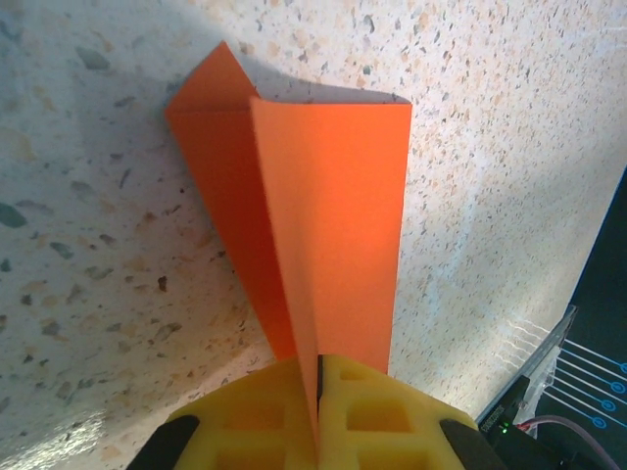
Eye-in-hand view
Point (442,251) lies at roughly 6.6 inches from the camera.
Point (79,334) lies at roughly 2.8 inches from the camera.
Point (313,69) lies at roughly 3.4 inches from the camera.
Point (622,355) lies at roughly 22.2 inches from the camera.
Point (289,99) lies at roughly 3.3 inches from the camera.
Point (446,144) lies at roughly 5.4 inches from the camera.
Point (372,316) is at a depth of 5.5 inches.
